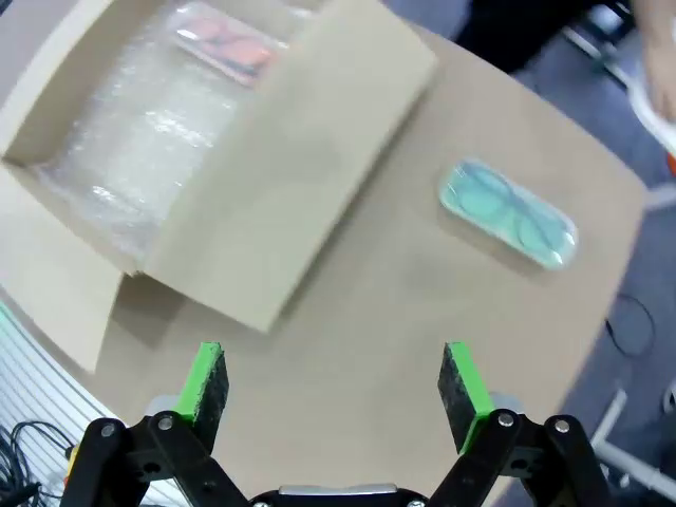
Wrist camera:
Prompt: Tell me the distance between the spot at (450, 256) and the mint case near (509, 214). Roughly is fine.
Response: ~8 cm.

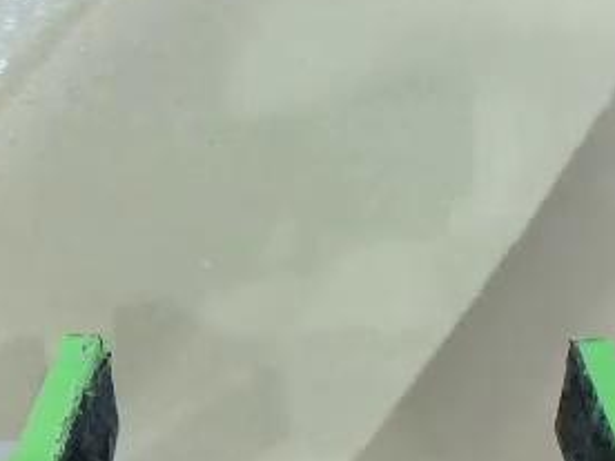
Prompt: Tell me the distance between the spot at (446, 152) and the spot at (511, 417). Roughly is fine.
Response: ~11 cm.

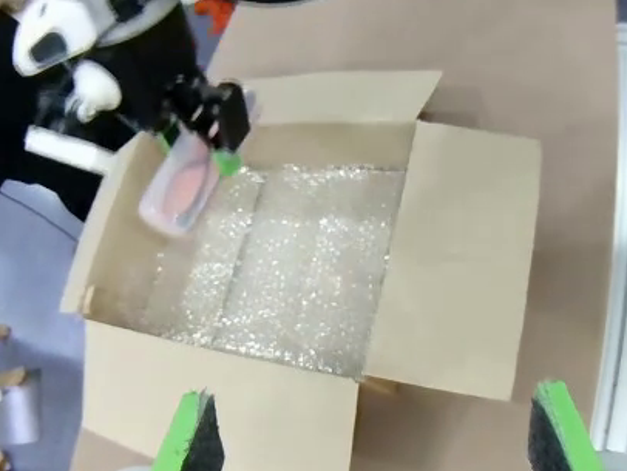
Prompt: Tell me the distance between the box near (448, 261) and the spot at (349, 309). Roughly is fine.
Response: ~15 cm.

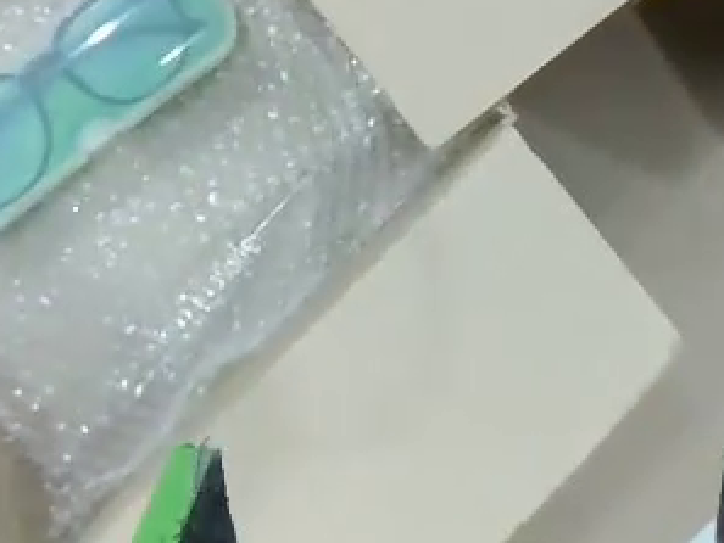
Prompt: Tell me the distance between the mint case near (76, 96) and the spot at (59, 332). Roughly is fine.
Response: ~11 cm.

